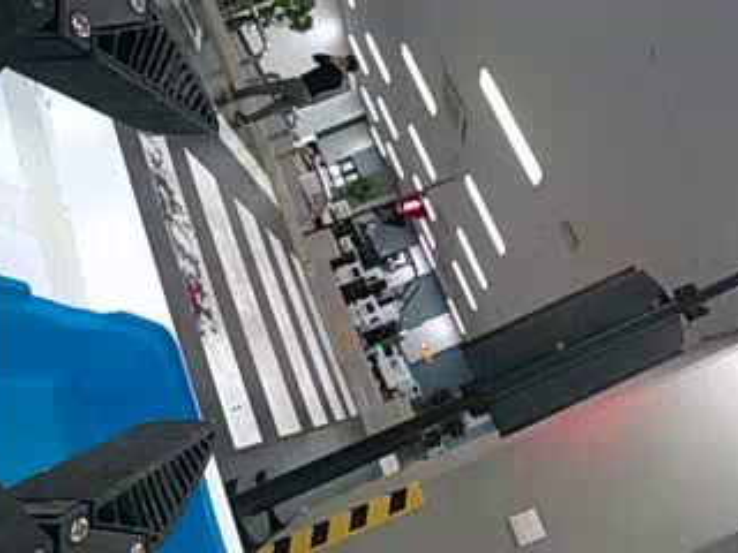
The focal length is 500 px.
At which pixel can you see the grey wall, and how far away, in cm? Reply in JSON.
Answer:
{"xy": [676, 450], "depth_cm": 211.2}

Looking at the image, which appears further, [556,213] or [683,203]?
[556,213]

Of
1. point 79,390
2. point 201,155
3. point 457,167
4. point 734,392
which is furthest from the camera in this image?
point 457,167

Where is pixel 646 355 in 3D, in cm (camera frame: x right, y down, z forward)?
(94.9, 27.2, 164.5)

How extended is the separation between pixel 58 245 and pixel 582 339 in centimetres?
148.8

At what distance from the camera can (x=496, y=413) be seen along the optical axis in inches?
64.22

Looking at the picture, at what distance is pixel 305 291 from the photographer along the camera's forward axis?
6.416 meters

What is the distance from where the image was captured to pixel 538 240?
5242 millimetres

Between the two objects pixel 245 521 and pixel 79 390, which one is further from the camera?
pixel 245 521

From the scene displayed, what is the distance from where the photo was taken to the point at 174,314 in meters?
2.505

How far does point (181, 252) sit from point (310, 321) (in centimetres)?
312.3

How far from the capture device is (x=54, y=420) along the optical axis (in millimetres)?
390

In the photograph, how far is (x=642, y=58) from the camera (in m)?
2.614

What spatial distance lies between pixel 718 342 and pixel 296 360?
10.495ft

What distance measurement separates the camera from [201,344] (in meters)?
2.685

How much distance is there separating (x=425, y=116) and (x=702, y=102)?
532.5cm

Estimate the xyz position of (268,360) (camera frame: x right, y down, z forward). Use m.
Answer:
(-0.718, 0.609, 3.679)

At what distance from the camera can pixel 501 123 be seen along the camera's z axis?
16.162ft
